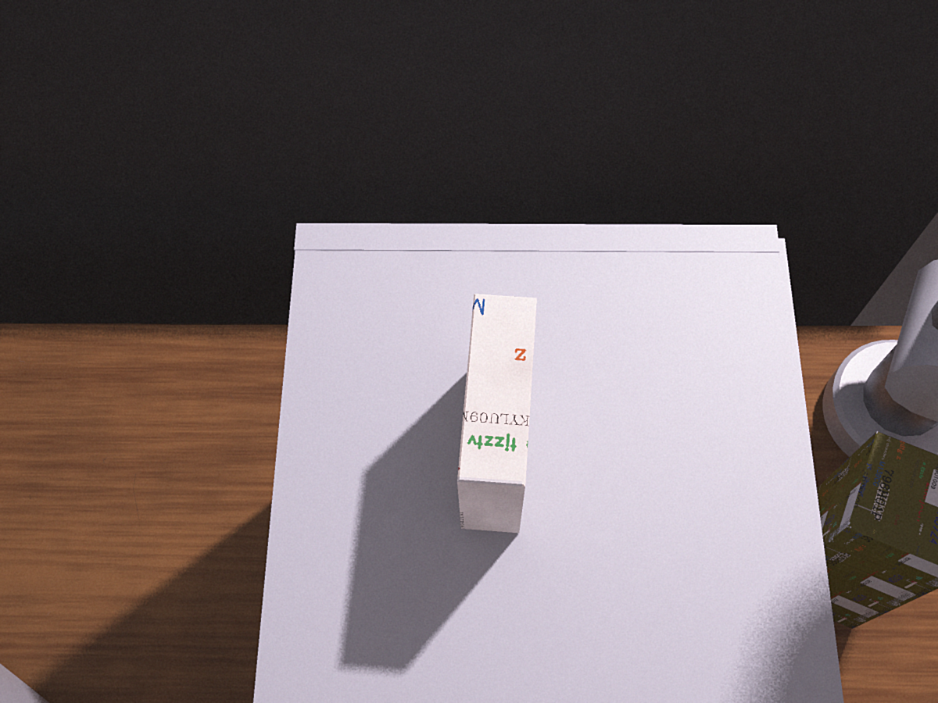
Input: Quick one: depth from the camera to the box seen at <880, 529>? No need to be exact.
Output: 61 cm.
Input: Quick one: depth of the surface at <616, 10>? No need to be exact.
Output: 70 cm.
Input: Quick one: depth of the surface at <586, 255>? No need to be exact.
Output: 53 cm.
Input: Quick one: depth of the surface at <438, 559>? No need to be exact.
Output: 47 cm.
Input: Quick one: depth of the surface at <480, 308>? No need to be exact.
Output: 43 cm.
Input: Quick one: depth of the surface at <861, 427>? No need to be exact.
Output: 80 cm.
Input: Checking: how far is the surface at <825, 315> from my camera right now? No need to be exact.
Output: 113 cm.
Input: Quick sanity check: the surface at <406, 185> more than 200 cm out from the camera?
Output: No.
